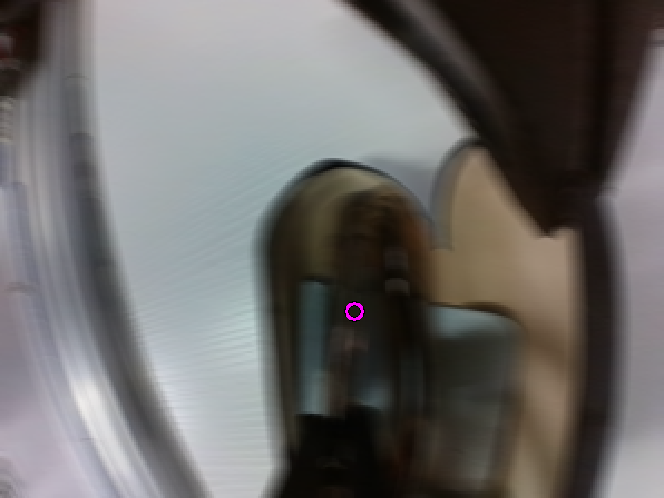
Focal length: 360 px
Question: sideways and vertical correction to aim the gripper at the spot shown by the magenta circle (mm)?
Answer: 9 to the right, then 27 up

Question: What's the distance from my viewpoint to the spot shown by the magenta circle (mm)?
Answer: 102

